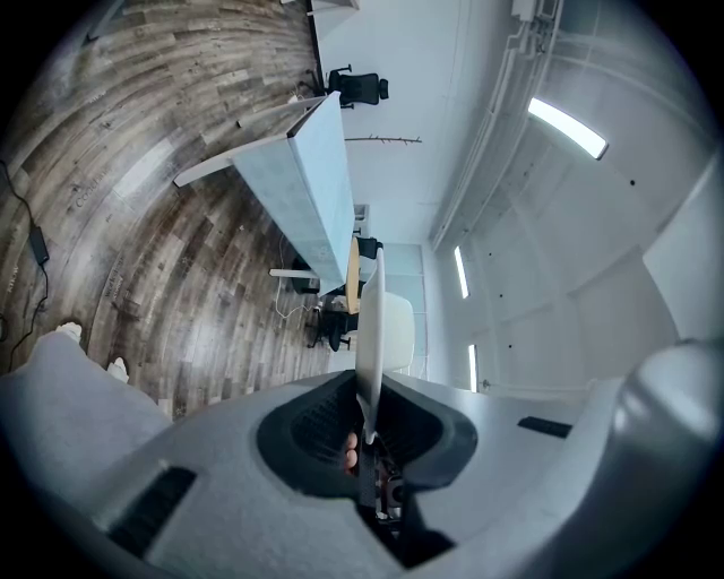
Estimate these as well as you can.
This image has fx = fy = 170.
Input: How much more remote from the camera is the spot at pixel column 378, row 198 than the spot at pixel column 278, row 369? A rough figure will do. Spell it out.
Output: Two hundred twenty-one centimetres.
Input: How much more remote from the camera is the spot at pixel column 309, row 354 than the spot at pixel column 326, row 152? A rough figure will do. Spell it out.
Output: One hundred eighty-three centimetres.
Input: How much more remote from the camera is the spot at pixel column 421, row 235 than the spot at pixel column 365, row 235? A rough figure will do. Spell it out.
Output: Eighty-four centimetres.
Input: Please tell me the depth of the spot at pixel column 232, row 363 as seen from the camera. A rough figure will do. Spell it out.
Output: One hundred two centimetres.
